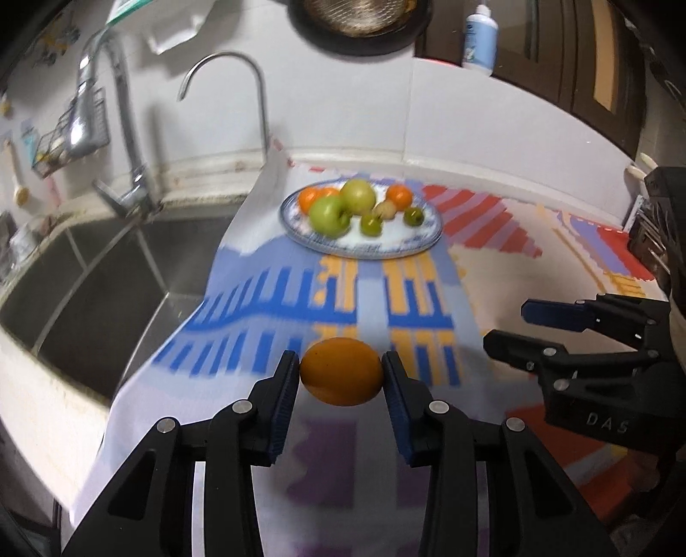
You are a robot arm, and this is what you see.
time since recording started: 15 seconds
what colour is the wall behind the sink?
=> white
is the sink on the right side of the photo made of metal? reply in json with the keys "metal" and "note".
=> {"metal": true, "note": "the sink looks like metal, but it's on the left side of the photo, not the right"}
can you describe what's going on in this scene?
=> a black gripper is holding a round orange fruit above a counter covered with a colourful patterned cloth. a plate of mixed fruit sits further back, with a metal sink and faucets on the left. another black gripper can be seen on the right.
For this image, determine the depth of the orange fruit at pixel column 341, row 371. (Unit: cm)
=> Around 10.8 cm.
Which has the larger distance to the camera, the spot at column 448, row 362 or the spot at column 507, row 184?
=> The spot at column 507, row 184.
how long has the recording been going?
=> it's been going for 15 seconds.
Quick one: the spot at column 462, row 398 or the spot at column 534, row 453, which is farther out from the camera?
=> The spot at column 462, row 398.
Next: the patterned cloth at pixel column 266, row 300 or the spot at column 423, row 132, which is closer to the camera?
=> The patterned cloth at pixel column 266, row 300.
